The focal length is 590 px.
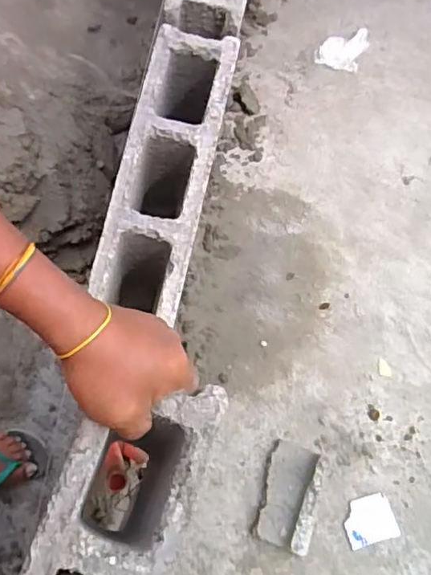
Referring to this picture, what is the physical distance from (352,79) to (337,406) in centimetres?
81.0

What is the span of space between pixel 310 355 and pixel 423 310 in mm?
288

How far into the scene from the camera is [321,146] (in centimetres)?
148.3

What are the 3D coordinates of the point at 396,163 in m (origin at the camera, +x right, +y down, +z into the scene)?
(0.428, -0.300, 1.485)

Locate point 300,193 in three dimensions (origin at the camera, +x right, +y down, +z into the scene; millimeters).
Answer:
(197, -225, 1441)

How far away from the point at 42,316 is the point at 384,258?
3.890 feet

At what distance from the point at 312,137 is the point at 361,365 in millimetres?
565

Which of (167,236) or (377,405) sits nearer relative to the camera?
(167,236)

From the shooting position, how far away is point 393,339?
54.29 inches

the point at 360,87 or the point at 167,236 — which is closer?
the point at 167,236

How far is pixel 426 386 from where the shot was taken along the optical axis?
135.6 cm

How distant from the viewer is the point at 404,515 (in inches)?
50.59

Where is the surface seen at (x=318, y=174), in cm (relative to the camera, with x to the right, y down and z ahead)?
(24.2, -27.4, 146.4)

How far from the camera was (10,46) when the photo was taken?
143.3cm

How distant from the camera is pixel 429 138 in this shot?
4.993 feet

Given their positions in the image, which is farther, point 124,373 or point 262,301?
point 262,301

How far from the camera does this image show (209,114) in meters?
0.644

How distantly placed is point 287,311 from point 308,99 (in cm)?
55.2

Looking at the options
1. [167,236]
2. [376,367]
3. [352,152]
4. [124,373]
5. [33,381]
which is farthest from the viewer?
[352,152]

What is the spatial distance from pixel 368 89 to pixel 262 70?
26.6 centimetres

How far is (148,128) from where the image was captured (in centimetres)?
63.3

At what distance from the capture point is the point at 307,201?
4.708ft

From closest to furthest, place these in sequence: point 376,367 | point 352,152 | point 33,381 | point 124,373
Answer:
point 124,373
point 33,381
point 376,367
point 352,152
